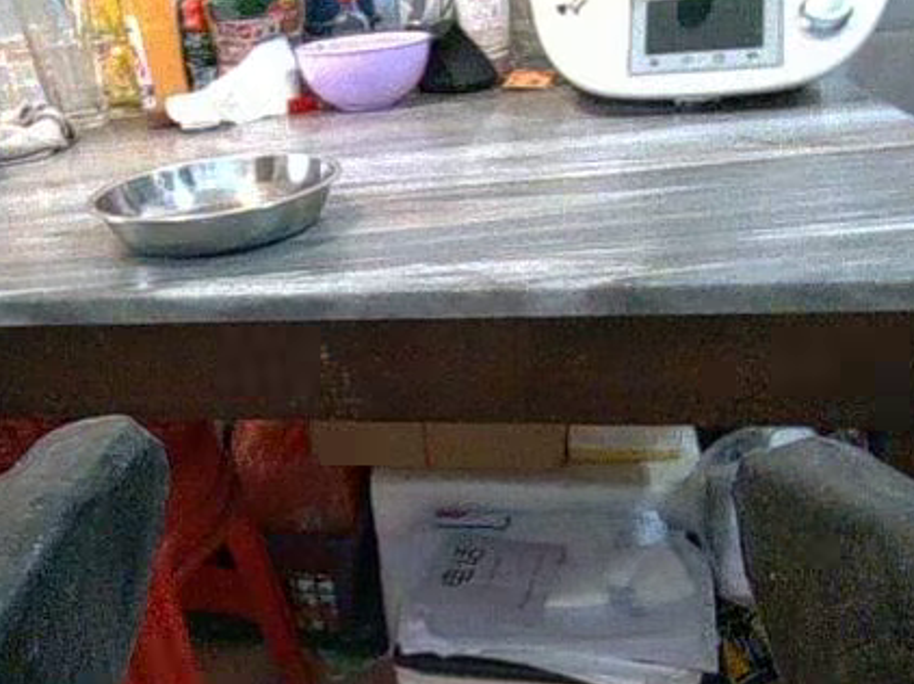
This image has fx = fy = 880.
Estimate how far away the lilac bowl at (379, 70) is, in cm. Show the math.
Real size ≈ 12.5 cm
Edge pixels: (302, 75), (424, 68)
Apparent size = sqrt((424 - 302)^2 + (75 - 68)^2) = 122 px
Distance from the camera = focal length * real size / apparent size = 880 * 12.5 / 122 = 90.2 cm
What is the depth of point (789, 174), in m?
0.57
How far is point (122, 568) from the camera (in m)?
0.09
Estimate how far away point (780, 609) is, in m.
0.09
